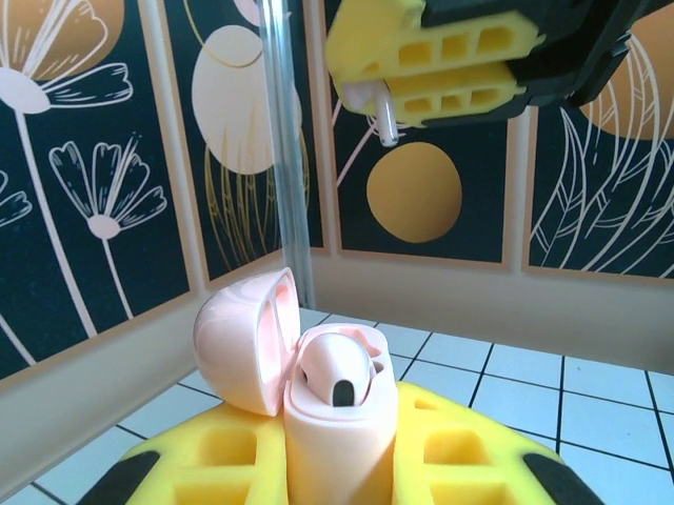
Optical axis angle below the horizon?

about 17°

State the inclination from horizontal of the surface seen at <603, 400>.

about 0°

